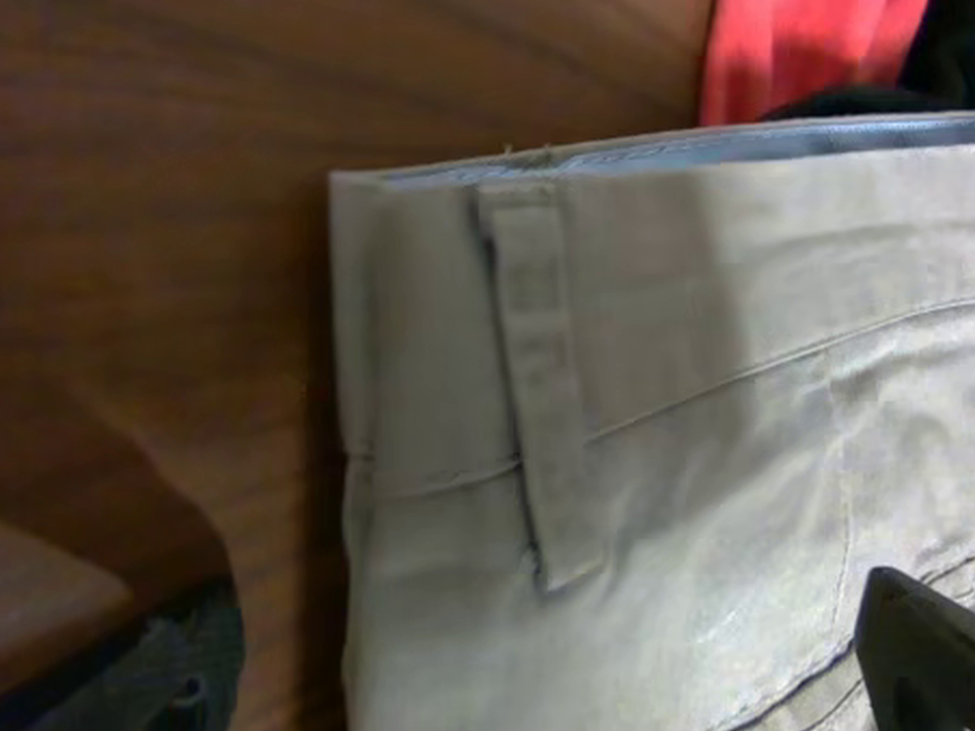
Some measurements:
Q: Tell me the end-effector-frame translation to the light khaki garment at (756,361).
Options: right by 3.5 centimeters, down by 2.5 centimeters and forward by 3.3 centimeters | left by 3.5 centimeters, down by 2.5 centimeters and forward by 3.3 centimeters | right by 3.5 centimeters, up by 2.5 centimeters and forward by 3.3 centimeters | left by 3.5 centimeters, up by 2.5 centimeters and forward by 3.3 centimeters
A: right by 3.5 centimeters, up by 2.5 centimeters and forward by 3.3 centimeters
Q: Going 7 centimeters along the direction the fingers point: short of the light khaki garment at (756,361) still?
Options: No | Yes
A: No
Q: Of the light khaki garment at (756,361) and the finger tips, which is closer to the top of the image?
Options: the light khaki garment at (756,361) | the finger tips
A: the light khaki garment at (756,361)
